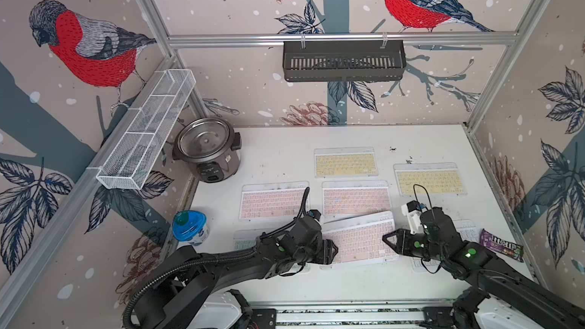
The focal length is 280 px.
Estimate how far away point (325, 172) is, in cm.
106.5
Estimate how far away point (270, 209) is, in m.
0.970
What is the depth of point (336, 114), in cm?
123.6
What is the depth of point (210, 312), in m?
0.535
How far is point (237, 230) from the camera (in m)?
0.926
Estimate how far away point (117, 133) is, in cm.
71.8
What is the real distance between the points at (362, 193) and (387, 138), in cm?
30.9
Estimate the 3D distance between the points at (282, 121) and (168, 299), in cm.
90.5
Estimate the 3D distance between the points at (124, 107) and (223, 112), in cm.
45.4
